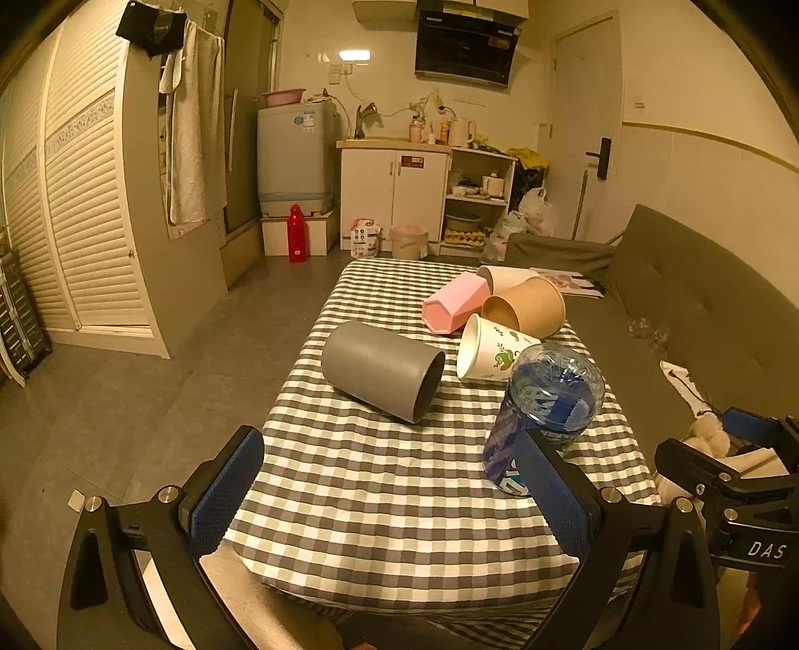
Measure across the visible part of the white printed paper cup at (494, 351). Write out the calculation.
True size ≈ 6.1 cm
Endpoints: (483, 381), (505, 326)
Size in pixels = √((505 - 483)² + (381 - 326)²) = 59 px
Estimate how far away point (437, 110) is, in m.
1.85
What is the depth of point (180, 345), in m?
1.15
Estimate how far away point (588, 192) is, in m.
1.40
